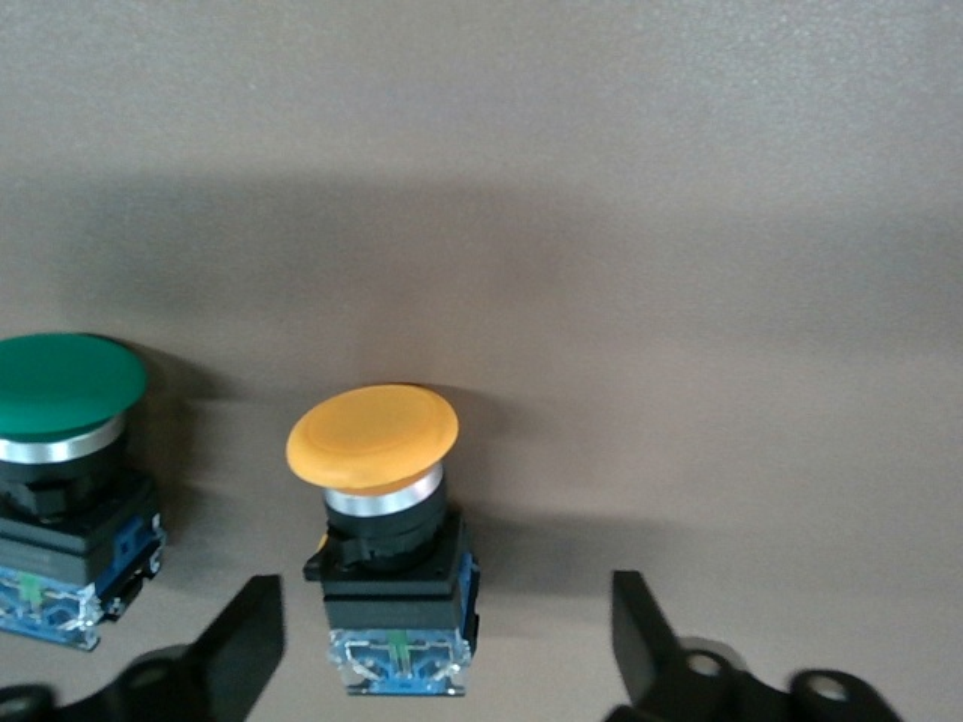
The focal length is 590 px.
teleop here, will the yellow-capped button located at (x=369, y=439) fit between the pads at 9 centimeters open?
Yes.

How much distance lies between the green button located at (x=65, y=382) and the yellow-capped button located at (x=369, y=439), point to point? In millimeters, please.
It's about 73 millimeters.

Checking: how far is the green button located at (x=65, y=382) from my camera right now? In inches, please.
It's about 5.3 inches away.

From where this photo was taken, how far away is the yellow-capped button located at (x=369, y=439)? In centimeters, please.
That's 12.9 centimeters.

